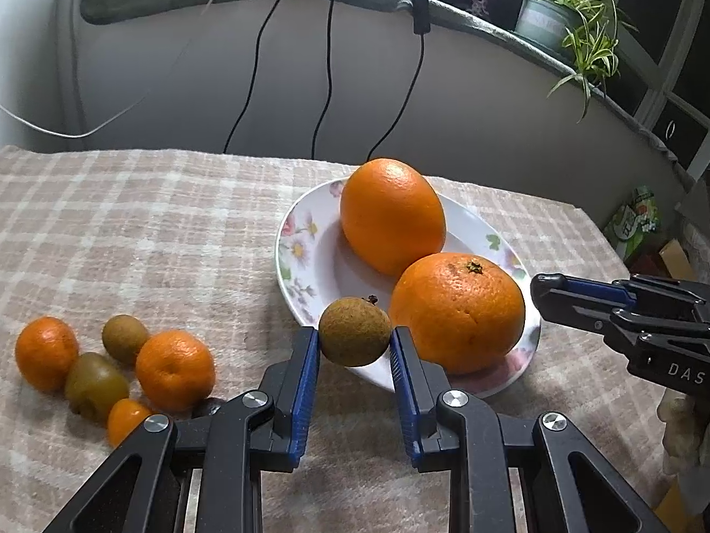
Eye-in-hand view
**narrower than 0.6 inches, the brown round fruit? True or false?**
False.

**Quick one: the checked cloth or the brown round fruit, which is farther out from the camera? Reply in plain English.**
That would be the checked cloth.

**How far is the brown round fruit @ (355,332) away from the checked cloth @ (147,217)? Report lengths in inches. Reply in plain English.**
That's roughly 7.3 inches.

